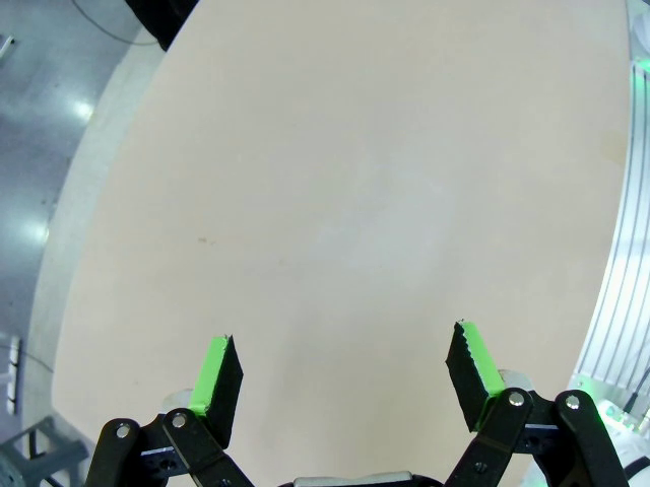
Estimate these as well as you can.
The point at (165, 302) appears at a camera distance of 388 millimeters.
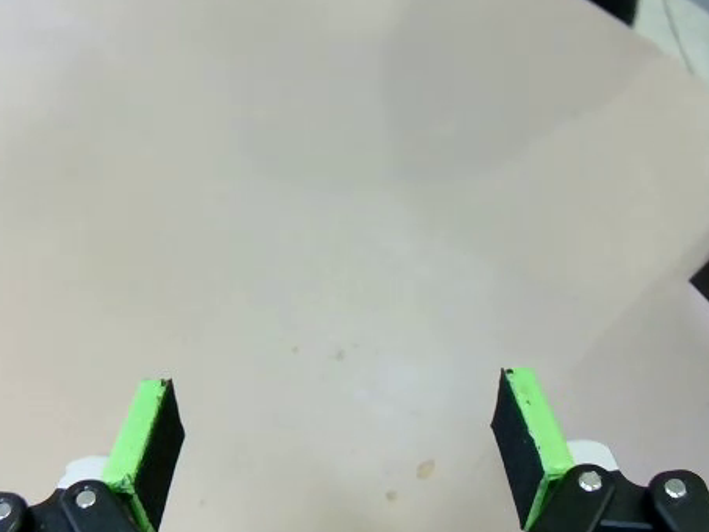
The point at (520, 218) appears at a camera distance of 328 millimeters.
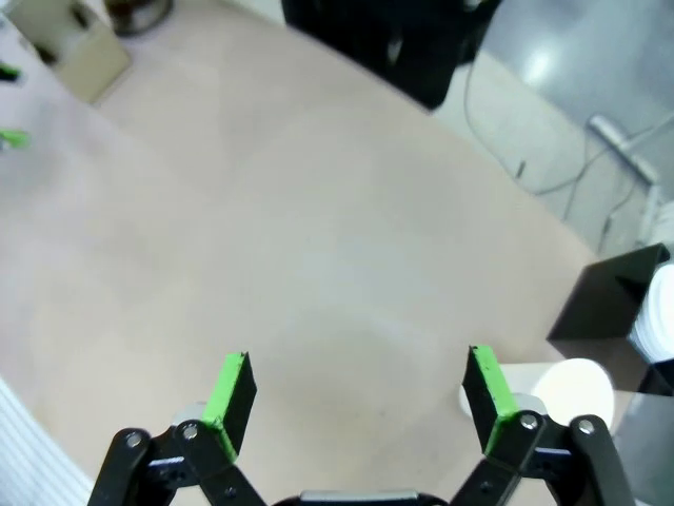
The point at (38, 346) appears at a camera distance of 356 millimeters.
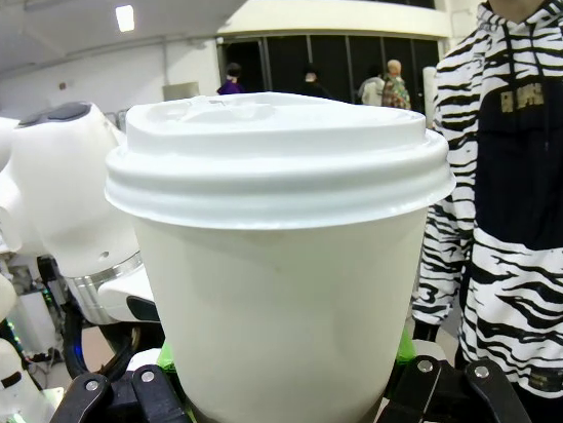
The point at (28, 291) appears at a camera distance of 1995 millimeters.
